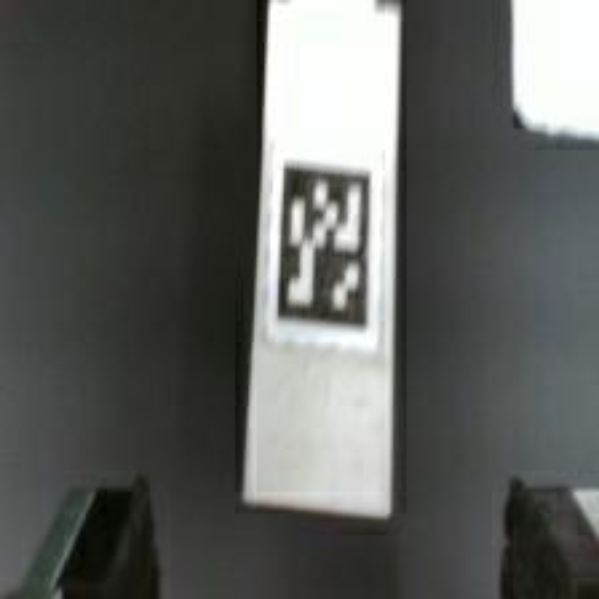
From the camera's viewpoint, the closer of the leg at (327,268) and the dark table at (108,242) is the leg.
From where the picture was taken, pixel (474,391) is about five inches away.
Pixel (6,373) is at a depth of five inches.
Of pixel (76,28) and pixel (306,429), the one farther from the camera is pixel (76,28).
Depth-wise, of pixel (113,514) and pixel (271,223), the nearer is pixel (113,514).
